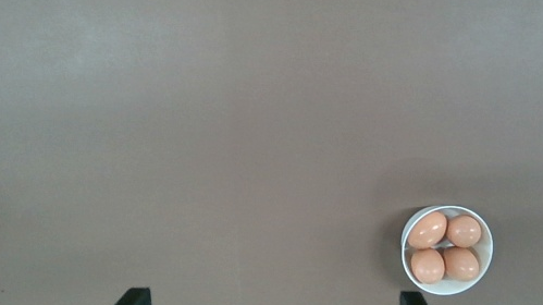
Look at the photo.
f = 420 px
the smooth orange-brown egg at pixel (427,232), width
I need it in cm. 3.6cm
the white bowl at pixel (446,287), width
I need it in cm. 11.5cm
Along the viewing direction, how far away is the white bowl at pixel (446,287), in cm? 54.3cm
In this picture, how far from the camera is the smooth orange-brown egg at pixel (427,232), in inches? 21.1in
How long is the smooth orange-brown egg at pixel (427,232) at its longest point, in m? 0.058m
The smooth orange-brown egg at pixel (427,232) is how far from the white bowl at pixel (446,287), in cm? 7.7cm
